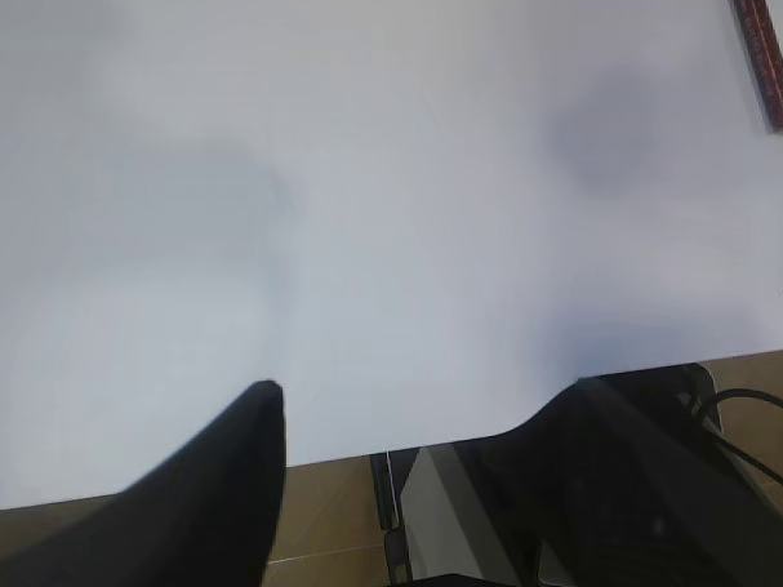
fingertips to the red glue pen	0.342 m.
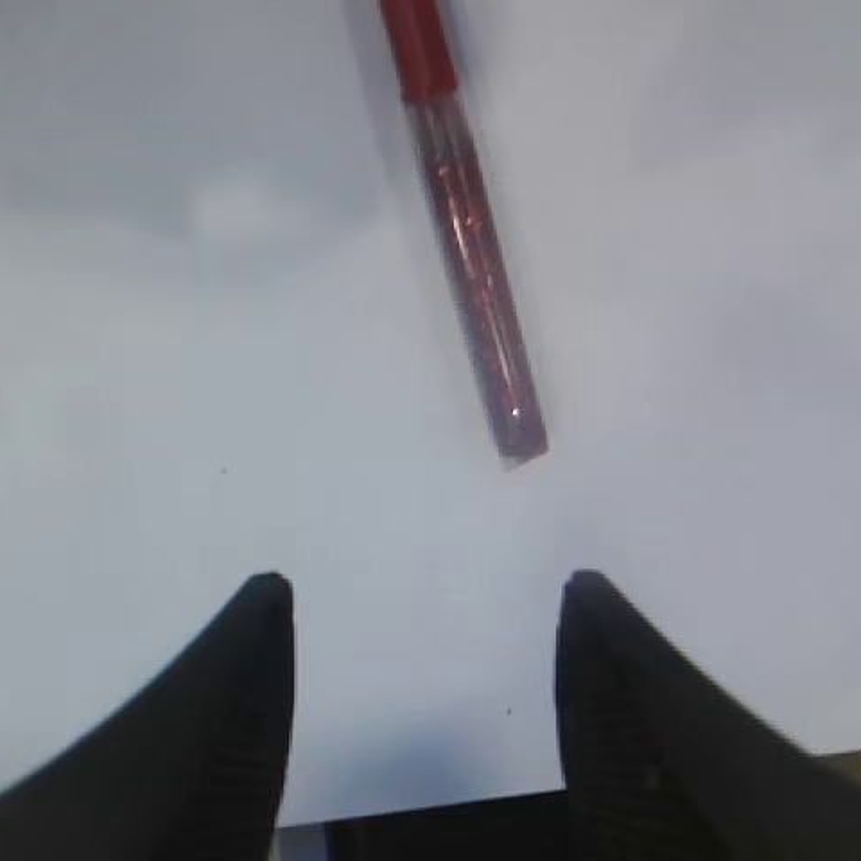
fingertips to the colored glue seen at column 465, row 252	0.123 m.
